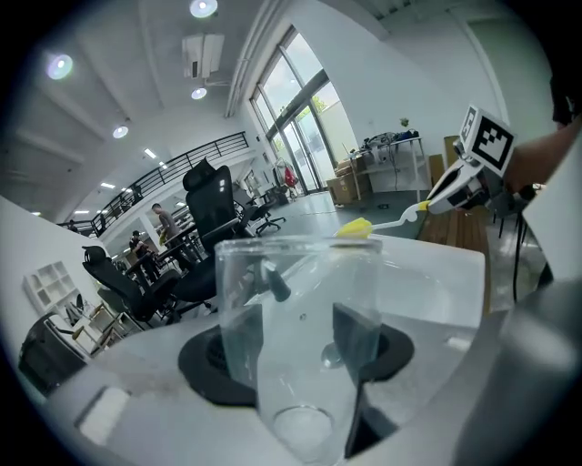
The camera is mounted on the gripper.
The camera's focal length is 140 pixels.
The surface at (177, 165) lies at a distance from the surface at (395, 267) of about 21.3 feet.
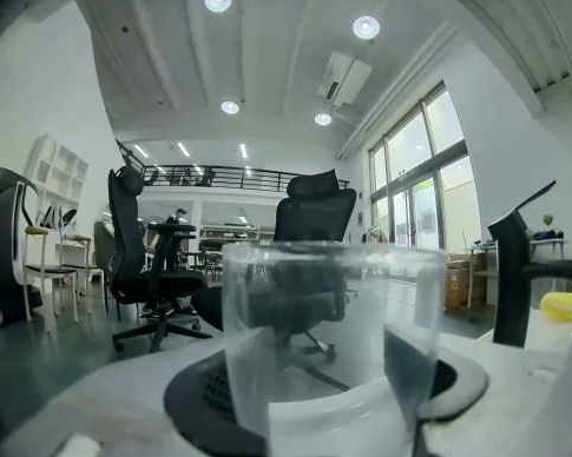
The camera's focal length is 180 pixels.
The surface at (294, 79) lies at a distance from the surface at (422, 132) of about 12.5 feet.
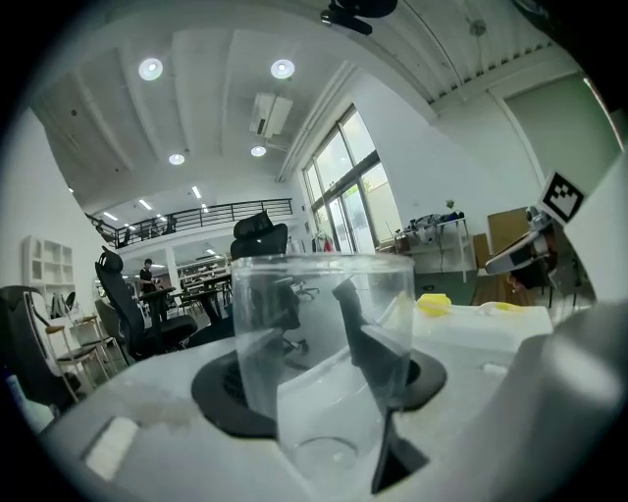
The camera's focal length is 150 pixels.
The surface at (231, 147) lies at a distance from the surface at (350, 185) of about 15.5 feet.
